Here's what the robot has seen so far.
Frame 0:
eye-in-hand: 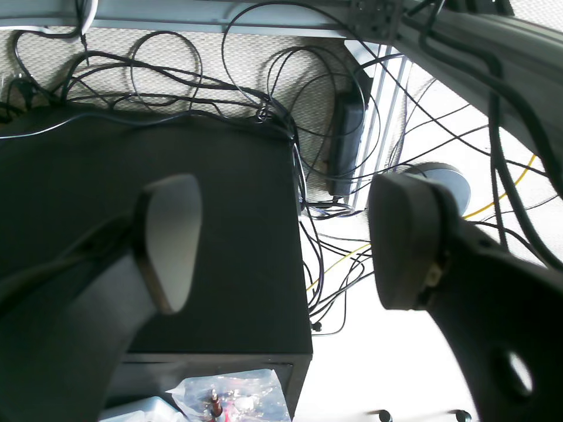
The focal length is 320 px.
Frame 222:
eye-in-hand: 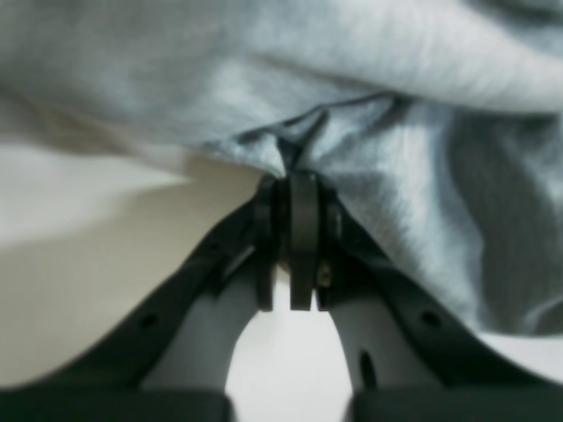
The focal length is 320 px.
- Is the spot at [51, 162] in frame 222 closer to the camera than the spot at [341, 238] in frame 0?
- yes
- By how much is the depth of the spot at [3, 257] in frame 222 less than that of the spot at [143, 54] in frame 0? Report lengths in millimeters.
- 439 mm
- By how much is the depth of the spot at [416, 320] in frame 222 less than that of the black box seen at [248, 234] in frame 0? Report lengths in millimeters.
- 309 mm
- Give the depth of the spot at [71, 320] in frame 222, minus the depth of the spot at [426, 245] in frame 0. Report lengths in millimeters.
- 54 mm
